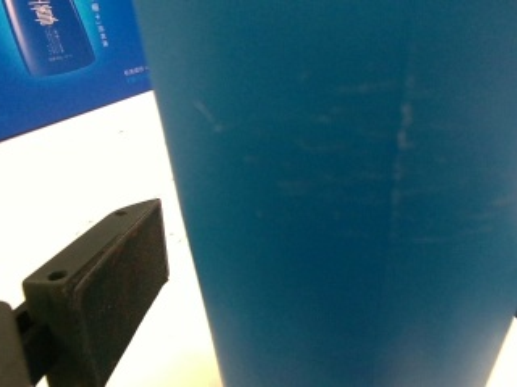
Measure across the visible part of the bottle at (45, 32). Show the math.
Real size ≈ 6.2 cm
Edges: (18, 42), (82, 20)
Size in pixels = √((82 - 18)² + (42 - 20)²) = 68 px
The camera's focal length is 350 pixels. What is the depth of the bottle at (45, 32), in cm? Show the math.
Depth = focal length · real size / size in pixels = 350 · 6.2 / 68 = 31.9 cm
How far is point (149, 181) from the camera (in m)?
0.26
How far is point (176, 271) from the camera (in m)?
0.18
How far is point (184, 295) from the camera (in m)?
0.17
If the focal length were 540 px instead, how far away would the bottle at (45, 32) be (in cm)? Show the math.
Depth = focal length · real size / size in pixels = 540 · 6.2 / 68 = 49.2 cm
